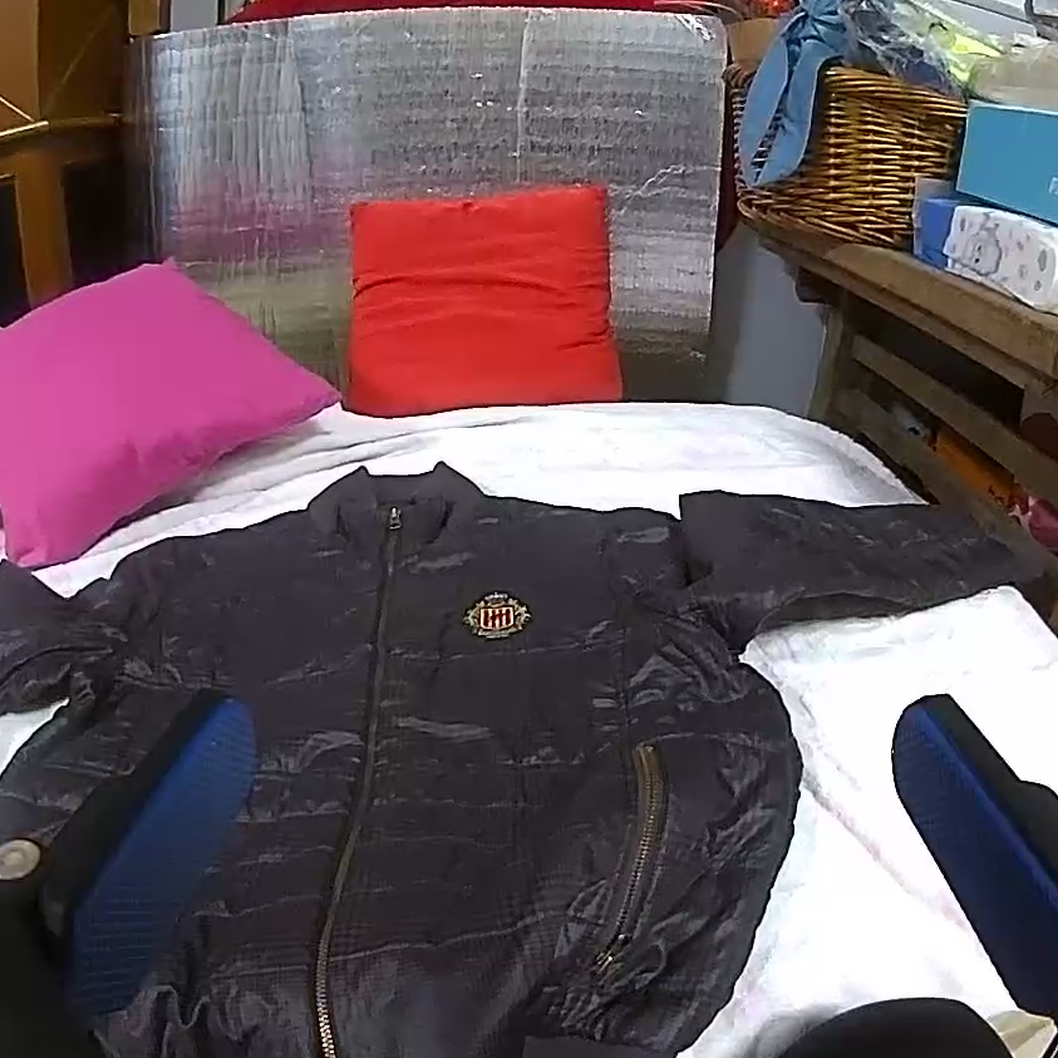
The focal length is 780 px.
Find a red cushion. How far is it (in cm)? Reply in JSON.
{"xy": [485, 300], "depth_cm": 110.0}
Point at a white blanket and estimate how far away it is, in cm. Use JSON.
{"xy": [879, 677], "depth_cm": 53.0}
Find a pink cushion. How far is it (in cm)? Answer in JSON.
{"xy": [114, 402], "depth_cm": 69.0}
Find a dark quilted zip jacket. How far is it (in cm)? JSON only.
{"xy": [427, 714], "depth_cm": 46.4}
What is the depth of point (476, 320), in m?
1.08
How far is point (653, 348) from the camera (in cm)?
130.4
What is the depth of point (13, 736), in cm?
41.6
